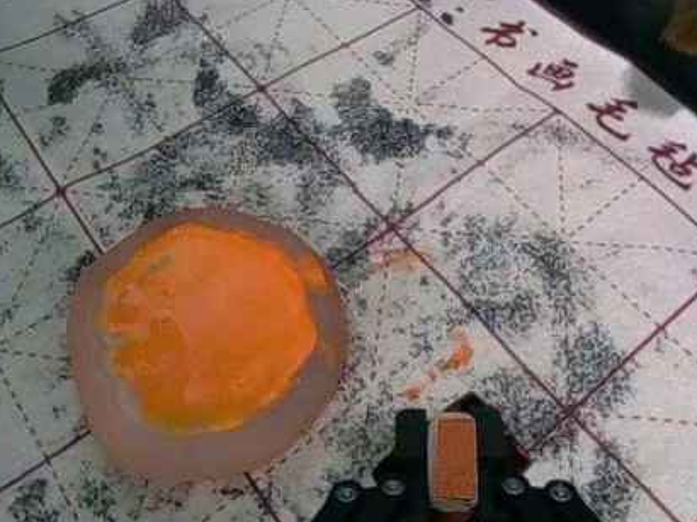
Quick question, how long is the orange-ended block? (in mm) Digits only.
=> 18
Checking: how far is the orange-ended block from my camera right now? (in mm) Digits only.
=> 125
